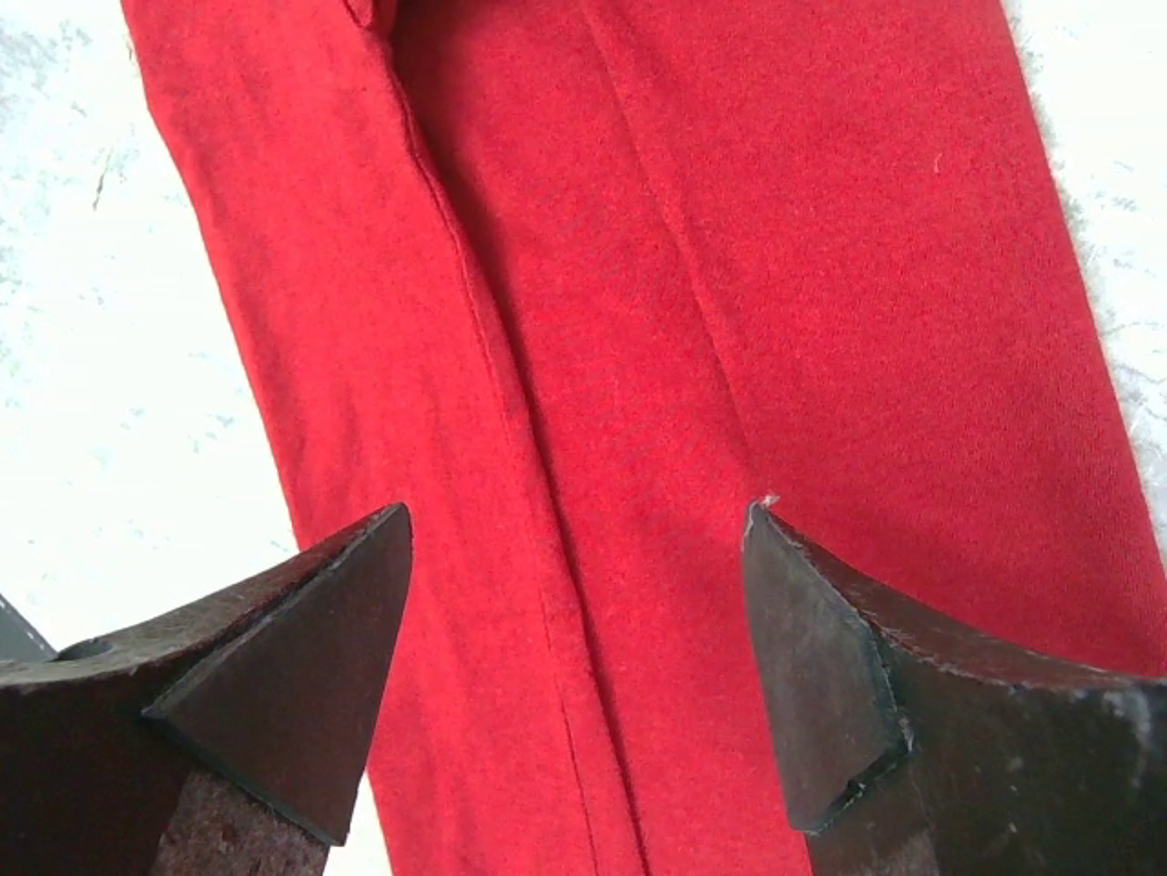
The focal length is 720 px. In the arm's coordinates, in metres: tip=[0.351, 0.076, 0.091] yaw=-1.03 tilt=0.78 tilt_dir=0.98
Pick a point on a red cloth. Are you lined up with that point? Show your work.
Red cloth: pixel (589, 274)
Where the gripper would land if it went straight down: (683, 450)
Error right in the image: about -0.030 m
Error up in the image: about 0.053 m
Image right, in the arm's axes = (cos(yaw), sin(yaw)) = (cos(-1.03), sin(-1.03)) = (0.515, -0.857)
Image up, in the arm's axes = (-sin(yaw), cos(yaw)) = (0.857, 0.515)
Move = error right * image right + error up * image up = -0.030 * (0.515, -0.857) + 0.053 * (0.857, 0.515) = (0.030, 0.053) m
Goal = tip + move = (0.351, 0.076) + (0.030, 0.053) = (0.381, 0.129) m
Length of the move = sqrt(0.030^2 + 0.053^2) = 0.061 m
Lined up (within 0.02 m)? 0.061 >= 0.02, so no
